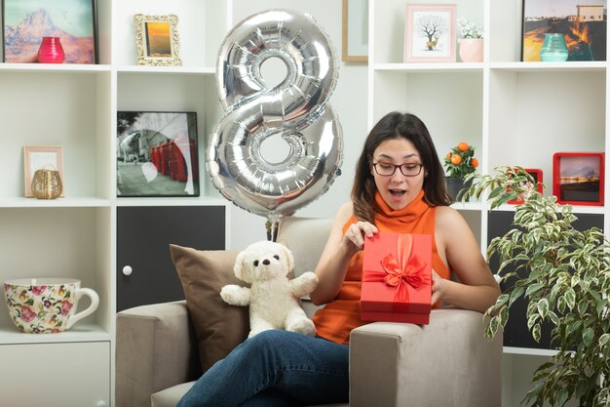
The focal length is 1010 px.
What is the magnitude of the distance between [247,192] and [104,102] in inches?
31.5

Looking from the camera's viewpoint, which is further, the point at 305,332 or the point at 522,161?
the point at 522,161

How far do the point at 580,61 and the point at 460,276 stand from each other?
3.35ft

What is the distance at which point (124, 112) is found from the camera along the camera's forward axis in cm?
353

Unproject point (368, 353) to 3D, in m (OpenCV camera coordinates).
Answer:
(0.14, 0.32, 2.18)

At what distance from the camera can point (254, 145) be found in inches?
115

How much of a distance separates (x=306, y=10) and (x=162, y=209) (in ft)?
3.41

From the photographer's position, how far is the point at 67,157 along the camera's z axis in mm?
3605

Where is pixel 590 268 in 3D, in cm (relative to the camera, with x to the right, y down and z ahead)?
(66, 15, 234)

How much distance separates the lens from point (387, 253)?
2.38 meters

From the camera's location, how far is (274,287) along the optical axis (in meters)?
2.62

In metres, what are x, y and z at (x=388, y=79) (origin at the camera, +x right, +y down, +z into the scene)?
(0.28, -0.42, 3.41)

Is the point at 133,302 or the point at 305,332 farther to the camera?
the point at 133,302

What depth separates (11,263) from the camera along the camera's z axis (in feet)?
11.6

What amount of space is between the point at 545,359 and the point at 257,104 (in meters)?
1.36

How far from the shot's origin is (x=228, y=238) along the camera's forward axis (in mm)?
3482

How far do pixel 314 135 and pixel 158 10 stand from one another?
38.5 inches

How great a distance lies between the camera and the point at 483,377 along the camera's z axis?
2.49 m

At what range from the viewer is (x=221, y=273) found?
105 inches

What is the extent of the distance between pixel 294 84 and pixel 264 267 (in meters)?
0.59

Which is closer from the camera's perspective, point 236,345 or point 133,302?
point 236,345

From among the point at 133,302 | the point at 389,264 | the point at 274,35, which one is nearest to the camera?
the point at 389,264

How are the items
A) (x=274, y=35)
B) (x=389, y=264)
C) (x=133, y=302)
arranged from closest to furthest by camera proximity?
(x=389, y=264)
(x=274, y=35)
(x=133, y=302)
